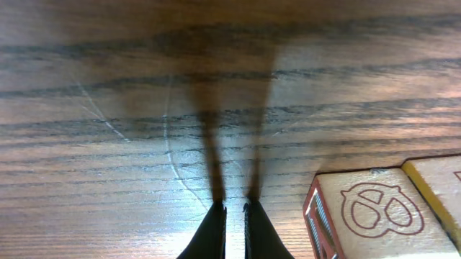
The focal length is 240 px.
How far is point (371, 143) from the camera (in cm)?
7.1
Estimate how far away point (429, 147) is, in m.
0.07
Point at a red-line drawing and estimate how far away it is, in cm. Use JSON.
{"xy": [377, 197], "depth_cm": 7.4}
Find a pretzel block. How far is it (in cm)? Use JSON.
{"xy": [370, 219], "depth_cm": 6.9}
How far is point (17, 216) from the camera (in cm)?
9.2
